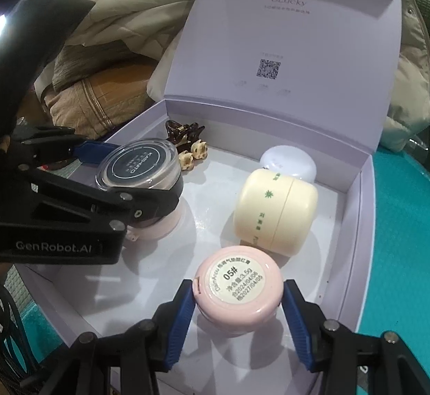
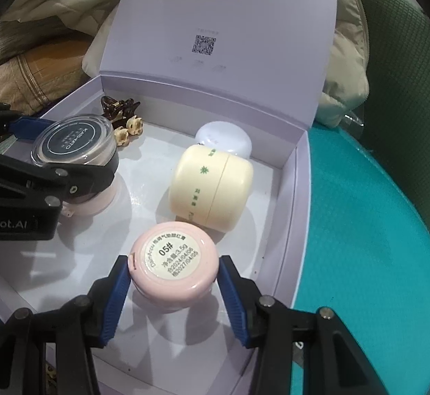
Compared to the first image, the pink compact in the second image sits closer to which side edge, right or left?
Left
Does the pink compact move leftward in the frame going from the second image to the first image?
No
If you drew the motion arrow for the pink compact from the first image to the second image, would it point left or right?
Left
